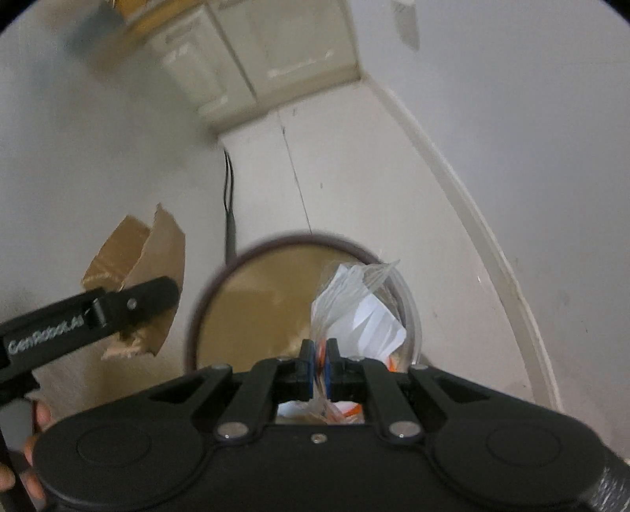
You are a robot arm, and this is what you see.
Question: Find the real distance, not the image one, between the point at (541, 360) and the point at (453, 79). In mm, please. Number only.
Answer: 489

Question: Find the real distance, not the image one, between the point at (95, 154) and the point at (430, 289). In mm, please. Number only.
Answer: 612

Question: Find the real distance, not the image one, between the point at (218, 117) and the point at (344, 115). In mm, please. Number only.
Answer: 411

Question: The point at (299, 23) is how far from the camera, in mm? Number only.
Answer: 618

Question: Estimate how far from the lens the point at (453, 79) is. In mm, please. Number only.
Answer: 372

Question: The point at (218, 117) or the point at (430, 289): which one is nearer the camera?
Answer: point at (430, 289)

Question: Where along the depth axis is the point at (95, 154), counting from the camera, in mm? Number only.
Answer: 306

